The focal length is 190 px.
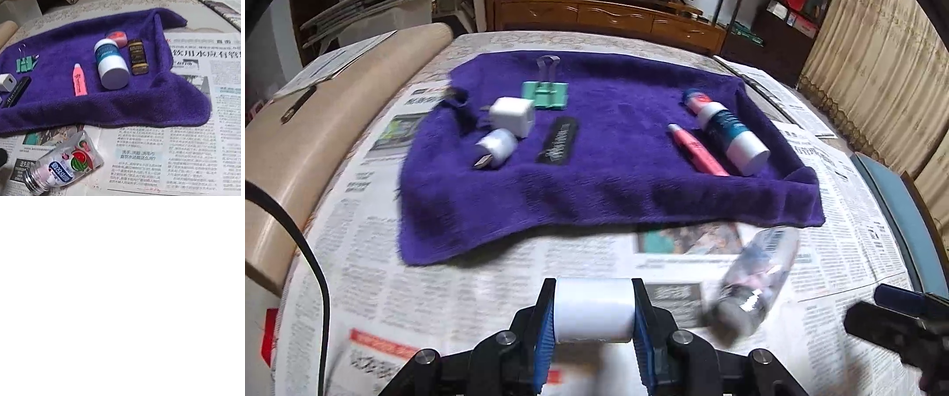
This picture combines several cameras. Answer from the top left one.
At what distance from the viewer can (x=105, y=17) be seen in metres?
0.332

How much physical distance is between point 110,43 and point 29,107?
0.435 ft

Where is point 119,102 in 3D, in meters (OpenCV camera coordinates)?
(0.000, 0.005, 0.193)

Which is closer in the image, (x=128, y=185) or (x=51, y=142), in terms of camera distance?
(x=128, y=185)

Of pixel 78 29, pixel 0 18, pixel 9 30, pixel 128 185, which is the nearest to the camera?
pixel 128 185

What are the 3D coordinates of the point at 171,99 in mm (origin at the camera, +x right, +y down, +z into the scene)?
(50, 0, 189)

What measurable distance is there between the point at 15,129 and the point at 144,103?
0.172 m

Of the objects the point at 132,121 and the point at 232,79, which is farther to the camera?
the point at 232,79

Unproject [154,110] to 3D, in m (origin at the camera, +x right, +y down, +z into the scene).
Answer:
(0.034, 0.012, 0.190)

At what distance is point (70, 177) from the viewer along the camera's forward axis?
0.163 meters

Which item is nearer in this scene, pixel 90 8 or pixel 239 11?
pixel 239 11

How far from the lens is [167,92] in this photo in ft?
0.605

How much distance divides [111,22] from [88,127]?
208mm

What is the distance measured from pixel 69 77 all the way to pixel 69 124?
3.32 inches

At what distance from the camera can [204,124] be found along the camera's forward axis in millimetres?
190

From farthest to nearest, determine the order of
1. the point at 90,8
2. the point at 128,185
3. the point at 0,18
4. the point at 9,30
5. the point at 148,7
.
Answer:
the point at 0,18 → the point at 9,30 → the point at 90,8 → the point at 148,7 → the point at 128,185

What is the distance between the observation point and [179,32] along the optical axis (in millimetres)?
318

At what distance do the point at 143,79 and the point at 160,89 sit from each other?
63mm

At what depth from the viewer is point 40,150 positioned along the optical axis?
211 mm

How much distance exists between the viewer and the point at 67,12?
1.690 ft

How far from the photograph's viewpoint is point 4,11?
1.195 meters

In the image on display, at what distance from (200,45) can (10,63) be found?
1.184 feet

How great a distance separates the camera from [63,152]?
16.5 cm
